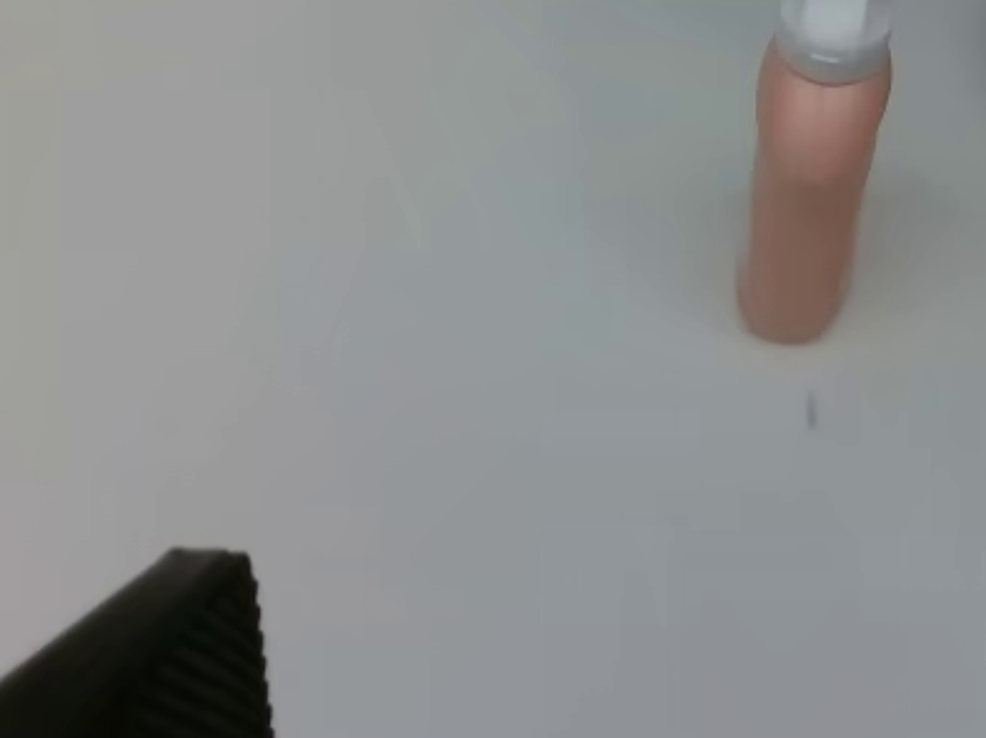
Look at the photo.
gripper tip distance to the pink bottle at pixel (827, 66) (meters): 0.24
